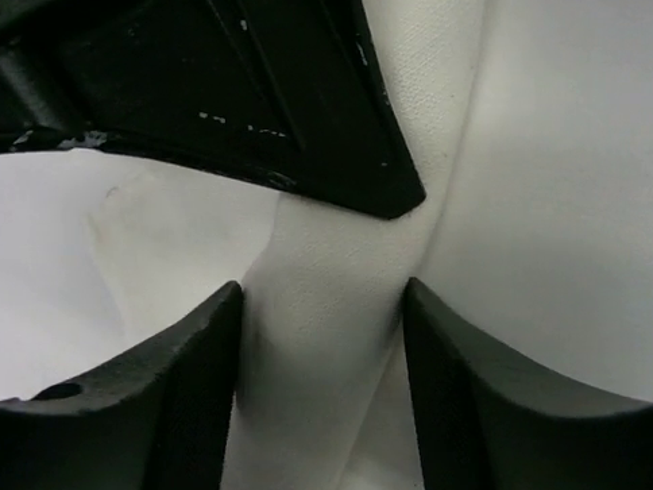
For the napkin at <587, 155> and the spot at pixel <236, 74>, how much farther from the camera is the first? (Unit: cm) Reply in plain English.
2.5 cm.

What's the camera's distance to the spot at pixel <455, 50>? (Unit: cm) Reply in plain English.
13.3 cm from the camera.

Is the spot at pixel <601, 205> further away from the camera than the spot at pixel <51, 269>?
No.

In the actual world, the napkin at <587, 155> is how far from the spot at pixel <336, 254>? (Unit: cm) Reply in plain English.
I get 6.7 cm.

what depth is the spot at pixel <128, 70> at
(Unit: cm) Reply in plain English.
Approximately 9.3 cm.

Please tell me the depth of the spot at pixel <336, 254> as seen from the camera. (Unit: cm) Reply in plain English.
Looks like 13.7 cm.

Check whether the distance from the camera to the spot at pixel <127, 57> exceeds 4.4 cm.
Yes.

